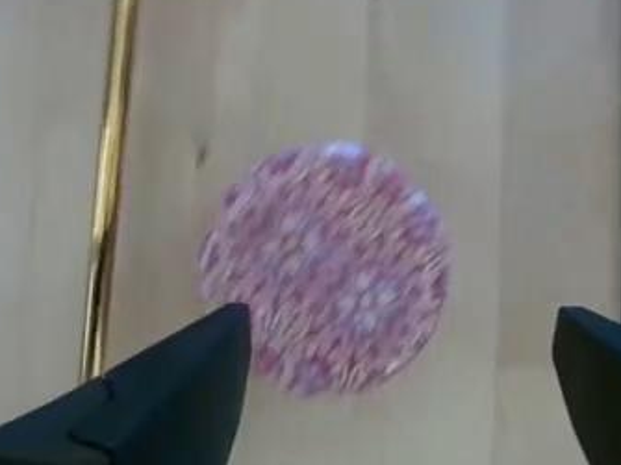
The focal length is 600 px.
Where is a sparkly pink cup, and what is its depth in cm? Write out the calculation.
Position in the image: (325, 265)
Endpoints: (259, 164), (399, 369)
Apparent span = √((399 - 259)² + (369 - 164)²) = 248 px
True span ≈ 6.0 cm
Depth = focal length · true span / apparent span = 600 · 6.0 / 248 = 14.5 cm
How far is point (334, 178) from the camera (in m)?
0.15
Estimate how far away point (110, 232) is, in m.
0.17
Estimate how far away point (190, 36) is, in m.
0.18
